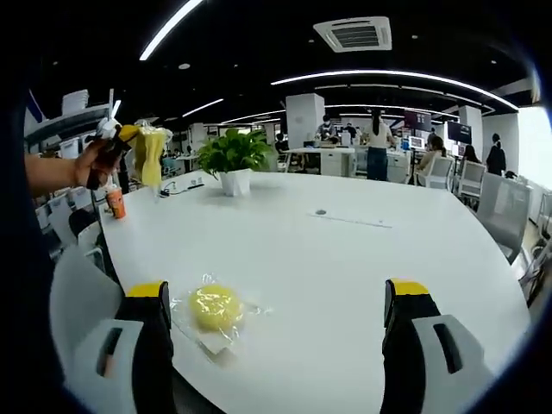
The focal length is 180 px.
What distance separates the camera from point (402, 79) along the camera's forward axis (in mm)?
2871

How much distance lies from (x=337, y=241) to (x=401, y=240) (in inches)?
7.33

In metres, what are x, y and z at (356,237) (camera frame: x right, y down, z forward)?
(0.214, 0.092, 0.453)

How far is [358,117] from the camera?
18.379 ft

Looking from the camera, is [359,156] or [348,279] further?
[359,156]

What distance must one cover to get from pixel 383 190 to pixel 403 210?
26.7 centimetres

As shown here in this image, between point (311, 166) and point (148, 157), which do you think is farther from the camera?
point (311, 166)

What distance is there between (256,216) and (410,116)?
3.19 meters

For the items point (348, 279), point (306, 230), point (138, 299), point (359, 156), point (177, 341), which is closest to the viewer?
point (138, 299)

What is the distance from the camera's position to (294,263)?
1.257 ft

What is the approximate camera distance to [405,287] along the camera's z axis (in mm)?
77

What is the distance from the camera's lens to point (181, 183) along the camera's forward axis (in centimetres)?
132.8

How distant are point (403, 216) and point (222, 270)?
59.4 cm

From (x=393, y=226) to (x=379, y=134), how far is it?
2.38 metres

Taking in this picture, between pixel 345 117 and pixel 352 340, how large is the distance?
6.98m

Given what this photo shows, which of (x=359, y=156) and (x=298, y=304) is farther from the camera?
(x=359, y=156)

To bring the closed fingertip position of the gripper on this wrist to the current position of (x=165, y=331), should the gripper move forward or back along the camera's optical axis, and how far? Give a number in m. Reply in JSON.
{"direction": "back", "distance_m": 0.072}

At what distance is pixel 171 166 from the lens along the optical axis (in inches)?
206.66

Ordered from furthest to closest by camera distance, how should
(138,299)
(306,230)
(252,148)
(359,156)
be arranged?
(359,156) → (252,148) → (306,230) → (138,299)

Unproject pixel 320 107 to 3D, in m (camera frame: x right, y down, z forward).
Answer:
(1.409, -3.149, 5.247)

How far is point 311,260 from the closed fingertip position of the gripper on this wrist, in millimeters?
276

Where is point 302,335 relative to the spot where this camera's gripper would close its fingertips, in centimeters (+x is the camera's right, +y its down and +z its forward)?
(2.5, 13.9, 8.6)

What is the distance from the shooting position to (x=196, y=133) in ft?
17.99

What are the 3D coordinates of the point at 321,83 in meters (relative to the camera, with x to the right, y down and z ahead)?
(1.244, -3.408, 4.227)

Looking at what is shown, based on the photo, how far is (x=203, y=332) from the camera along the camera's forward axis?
21.7 centimetres

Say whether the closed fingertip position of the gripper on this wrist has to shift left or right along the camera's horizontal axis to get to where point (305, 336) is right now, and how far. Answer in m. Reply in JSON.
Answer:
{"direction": "right", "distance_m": 0.030}

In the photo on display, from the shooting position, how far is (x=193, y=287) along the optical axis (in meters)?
0.32
